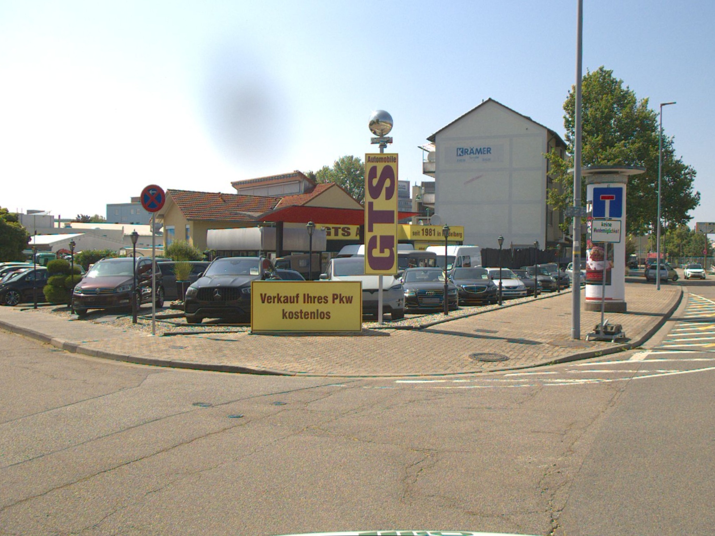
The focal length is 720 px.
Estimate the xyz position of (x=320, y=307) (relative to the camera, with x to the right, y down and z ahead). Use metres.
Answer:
(-0.80, 0.80, 15.52)

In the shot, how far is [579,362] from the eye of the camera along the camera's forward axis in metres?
12.2

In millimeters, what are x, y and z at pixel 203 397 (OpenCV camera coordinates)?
(-1898, 1527, 8976)

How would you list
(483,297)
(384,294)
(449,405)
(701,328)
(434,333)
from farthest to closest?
(483,297) > (701,328) > (384,294) > (434,333) > (449,405)

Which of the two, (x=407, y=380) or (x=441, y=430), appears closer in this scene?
(x=441, y=430)

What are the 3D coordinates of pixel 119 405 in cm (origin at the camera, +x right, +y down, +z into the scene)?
(-272, 150, 833)

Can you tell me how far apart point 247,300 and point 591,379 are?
9887 mm

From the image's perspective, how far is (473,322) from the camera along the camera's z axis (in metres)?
17.2

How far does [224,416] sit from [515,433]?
121 inches

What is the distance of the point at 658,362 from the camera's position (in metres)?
11.7

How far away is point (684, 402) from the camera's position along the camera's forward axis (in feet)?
27.1

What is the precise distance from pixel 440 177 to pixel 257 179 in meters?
16.6

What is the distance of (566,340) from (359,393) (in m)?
6.49

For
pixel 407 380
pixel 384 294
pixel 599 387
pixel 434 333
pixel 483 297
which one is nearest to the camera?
pixel 599 387

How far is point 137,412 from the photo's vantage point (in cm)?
783

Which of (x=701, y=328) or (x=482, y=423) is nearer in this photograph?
(x=482, y=423)

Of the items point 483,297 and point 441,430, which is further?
point 483,297

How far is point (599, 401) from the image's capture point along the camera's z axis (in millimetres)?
8533

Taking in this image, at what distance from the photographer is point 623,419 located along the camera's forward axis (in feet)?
24.3

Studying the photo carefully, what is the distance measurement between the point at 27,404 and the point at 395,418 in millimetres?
4201

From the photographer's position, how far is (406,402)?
871cm

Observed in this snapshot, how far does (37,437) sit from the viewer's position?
6711 millimetres

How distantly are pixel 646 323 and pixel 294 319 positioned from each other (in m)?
9.27
